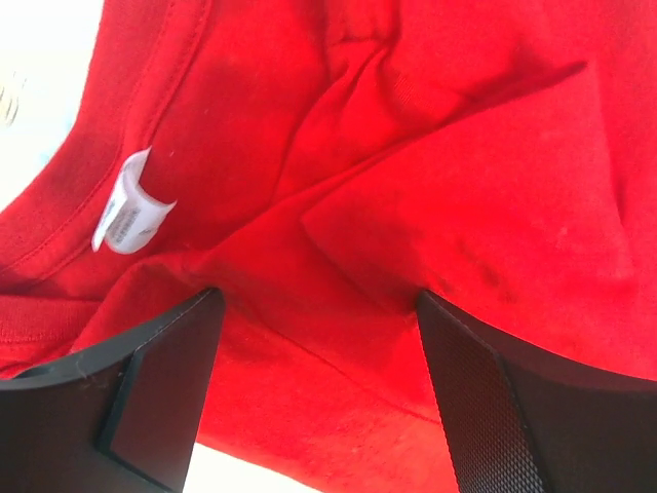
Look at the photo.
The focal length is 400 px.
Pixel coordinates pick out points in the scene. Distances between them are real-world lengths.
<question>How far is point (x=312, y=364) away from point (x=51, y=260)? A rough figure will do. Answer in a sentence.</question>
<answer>Measured in 3D, the distance from point (x=312, y=364) to point (x=51, y=260) is 10 centimeters.</answer>
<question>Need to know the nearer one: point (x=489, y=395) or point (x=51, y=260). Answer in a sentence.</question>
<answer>Looking at point (x=489, y=395) and point (x=51, y=260), what sits nearer the lens is point (x=489, y=395).</answer>
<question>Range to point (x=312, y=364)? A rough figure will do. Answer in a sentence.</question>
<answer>The depth at point (x=312, y=364) is 16 centimeters.</answer>
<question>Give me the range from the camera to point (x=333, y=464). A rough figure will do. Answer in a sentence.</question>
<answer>The z-distance from the camera to point (x=333, y=464) is 17 centimeters.</answer>
